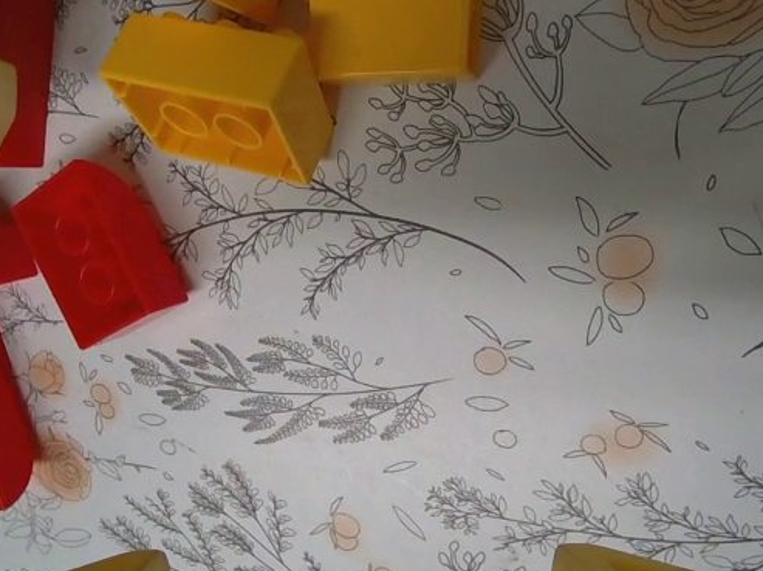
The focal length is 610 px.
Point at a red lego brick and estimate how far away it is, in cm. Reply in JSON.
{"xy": [93, 235], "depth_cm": 17.4}
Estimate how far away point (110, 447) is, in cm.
22.4
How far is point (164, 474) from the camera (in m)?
0.22
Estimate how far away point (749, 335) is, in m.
0.14
